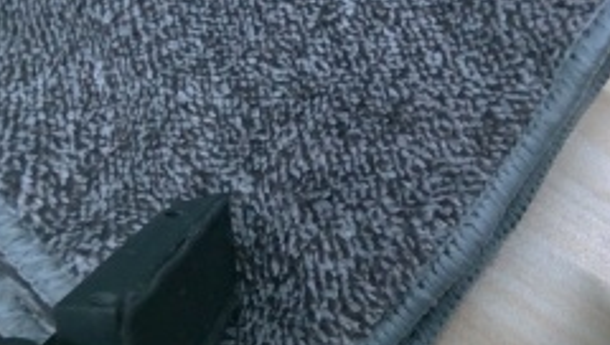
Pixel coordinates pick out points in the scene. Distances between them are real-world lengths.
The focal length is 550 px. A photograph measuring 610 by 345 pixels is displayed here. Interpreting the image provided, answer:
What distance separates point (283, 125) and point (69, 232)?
0.039 m

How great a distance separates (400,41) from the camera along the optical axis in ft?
0.345

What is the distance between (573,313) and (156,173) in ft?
0.271

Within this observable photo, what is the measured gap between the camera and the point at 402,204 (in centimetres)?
9.6

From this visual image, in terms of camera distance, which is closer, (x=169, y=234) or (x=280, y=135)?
(x=169, y=234)

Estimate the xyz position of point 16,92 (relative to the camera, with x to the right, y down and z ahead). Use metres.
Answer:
(-0.057, -0.016, 0.122)

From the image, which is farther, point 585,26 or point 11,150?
point 11,150

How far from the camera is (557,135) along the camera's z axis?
0.088 m

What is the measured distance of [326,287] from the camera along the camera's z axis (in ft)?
0.309

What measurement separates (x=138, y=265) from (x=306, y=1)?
0.066m

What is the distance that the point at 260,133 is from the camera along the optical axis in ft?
0.346

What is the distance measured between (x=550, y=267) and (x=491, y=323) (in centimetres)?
1.7

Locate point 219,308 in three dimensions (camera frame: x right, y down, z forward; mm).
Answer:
(-12, 19, 81)

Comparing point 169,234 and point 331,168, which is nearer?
point 169,234

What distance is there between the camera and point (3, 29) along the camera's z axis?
129 mm

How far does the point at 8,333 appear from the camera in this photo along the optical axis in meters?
0.095

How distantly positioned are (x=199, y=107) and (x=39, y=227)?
34mm

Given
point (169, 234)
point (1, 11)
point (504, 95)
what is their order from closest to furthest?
point (169, 234), point (504, 95), point (1, 11)

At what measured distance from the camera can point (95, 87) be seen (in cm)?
11.8

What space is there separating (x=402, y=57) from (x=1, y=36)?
0.280 feet

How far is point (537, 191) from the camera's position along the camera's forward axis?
0.363ft

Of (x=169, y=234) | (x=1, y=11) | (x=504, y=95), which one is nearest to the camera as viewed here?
(x=169, y=234)

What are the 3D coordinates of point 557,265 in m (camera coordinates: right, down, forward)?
(0.051, 0.019, 0.106)
